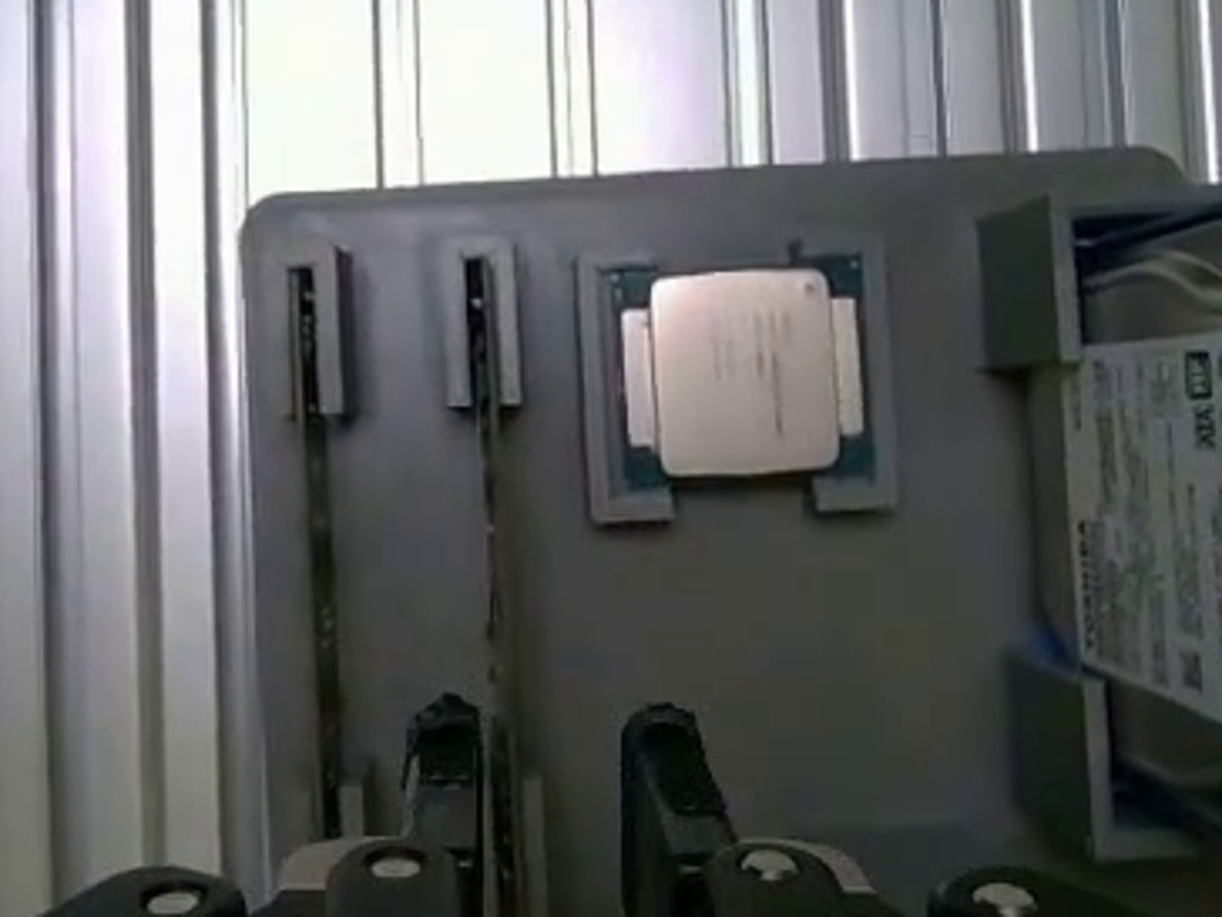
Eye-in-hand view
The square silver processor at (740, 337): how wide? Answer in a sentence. The span of the square silver processor at (740, 337) from edge to edge is 3.7 cm.
